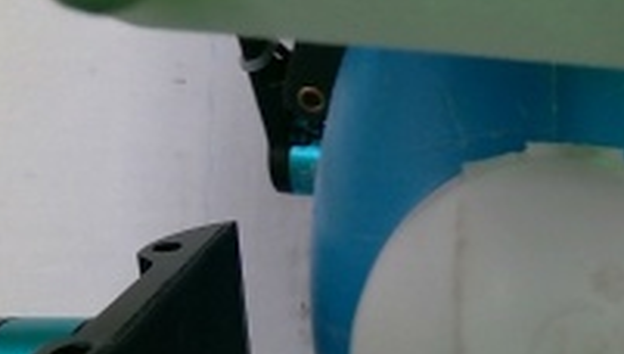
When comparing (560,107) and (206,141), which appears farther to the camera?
(206,141)

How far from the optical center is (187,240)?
10.2 cm

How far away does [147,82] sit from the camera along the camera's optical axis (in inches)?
11.14

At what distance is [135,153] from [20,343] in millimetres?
204

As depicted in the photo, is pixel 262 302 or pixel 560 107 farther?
pixel 262 302

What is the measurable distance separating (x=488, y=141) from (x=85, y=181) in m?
0.233

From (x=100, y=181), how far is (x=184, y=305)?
8.19 inches

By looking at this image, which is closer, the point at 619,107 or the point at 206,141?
the point at 619,107

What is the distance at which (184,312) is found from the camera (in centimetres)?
9.0

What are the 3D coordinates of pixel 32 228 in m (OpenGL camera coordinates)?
(-0.108, -0.022, -0.293)

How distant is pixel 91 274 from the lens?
0.288 m

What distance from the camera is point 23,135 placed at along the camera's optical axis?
0.294 meters

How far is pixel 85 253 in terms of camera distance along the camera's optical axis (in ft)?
0.946

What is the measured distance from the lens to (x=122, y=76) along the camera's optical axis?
28.5 cm

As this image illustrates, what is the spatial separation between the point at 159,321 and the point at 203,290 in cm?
1.3

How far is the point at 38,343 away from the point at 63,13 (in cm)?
23.0

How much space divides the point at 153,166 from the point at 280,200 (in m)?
0.052

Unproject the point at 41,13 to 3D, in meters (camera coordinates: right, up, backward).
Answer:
(-0.101, 0.062, -0.292)

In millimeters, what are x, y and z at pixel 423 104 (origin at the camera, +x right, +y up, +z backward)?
(16, 10, -97)

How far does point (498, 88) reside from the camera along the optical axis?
0.081 m

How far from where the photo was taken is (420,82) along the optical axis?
0.097 metres
